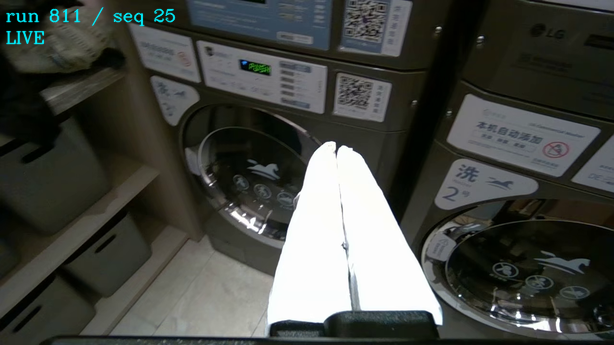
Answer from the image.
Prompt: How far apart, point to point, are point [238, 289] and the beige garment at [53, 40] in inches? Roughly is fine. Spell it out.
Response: forty inches

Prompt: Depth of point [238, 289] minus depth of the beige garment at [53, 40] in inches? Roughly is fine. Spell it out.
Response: twenty-five inches

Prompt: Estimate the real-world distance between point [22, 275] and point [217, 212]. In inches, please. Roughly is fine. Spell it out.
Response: twenty-two inches

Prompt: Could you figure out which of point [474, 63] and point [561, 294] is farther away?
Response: point [561, 294]

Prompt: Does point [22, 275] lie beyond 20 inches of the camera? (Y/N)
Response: Y

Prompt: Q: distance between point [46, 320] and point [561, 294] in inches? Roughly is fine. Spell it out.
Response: fifty-eight inches

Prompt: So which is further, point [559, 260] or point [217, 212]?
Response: point [217, 212]

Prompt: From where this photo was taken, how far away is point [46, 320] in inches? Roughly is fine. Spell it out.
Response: thirty-nine inches

